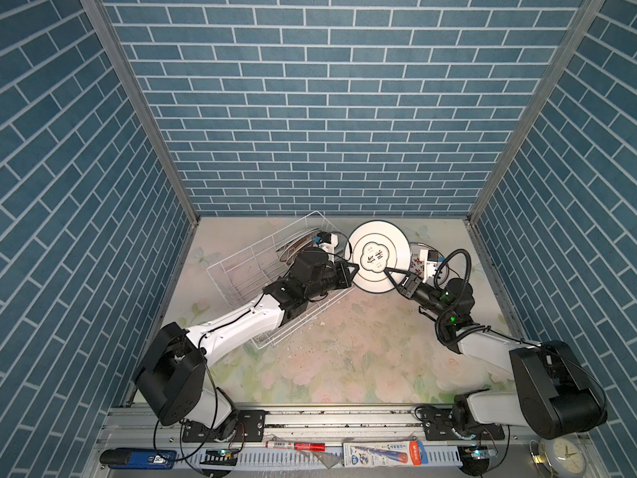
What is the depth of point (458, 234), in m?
1.175
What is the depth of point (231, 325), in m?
0.497
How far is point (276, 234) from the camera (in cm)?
102.4
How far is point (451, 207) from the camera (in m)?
1.239
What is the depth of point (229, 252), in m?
1.113
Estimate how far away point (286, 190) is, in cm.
116.6
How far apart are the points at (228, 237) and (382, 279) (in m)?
0.674
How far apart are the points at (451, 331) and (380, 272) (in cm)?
23.0
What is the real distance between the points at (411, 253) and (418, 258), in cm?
3.3
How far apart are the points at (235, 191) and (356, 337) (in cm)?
72.1
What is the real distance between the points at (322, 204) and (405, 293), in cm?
60.6
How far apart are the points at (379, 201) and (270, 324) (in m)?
0.802
